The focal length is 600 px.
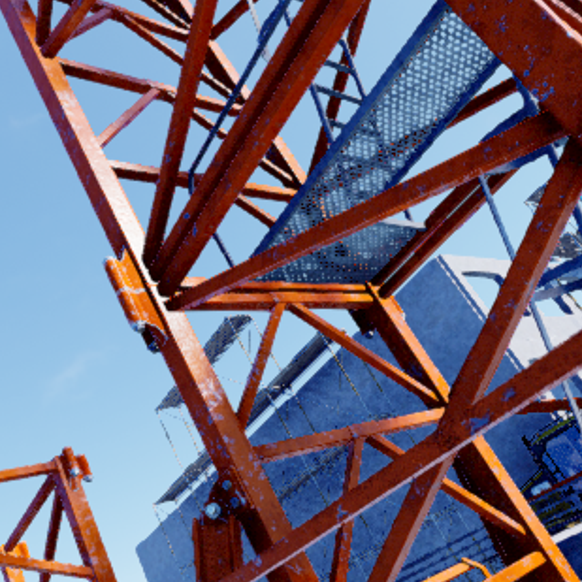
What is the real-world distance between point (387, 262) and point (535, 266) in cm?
322

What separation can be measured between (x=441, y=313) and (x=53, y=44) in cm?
1960

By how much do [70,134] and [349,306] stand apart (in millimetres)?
2597

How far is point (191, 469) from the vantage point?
99.3ft

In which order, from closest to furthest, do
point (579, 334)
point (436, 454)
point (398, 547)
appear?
point (579, 334) → point (436, 454) → point (398, 547)

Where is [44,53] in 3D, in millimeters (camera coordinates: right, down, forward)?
(-1981, -1835, 4970)

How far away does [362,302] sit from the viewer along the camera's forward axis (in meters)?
5.38

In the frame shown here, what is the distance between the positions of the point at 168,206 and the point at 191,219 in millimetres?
336

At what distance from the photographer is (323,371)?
2662 cm

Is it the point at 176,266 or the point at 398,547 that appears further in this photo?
the point at 176,266

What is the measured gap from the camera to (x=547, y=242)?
223 centimetres

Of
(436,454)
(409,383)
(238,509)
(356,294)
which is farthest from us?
(356,294)

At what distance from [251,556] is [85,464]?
1052 inches

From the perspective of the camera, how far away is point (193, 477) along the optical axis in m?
29.5

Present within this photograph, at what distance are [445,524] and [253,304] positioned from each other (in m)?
20.7

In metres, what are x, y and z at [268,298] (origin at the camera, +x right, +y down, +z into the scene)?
(-0.19, 0.08, 4.60)

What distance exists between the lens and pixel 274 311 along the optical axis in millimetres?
4551

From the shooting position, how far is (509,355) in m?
21.3

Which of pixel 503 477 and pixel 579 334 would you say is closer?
pixel 579 334

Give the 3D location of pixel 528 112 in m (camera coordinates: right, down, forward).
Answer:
(1.32, -0.97, 3.91)

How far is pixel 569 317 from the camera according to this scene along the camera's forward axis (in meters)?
26.7

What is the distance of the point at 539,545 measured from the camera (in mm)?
4402

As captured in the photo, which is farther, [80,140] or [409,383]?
[409,383]
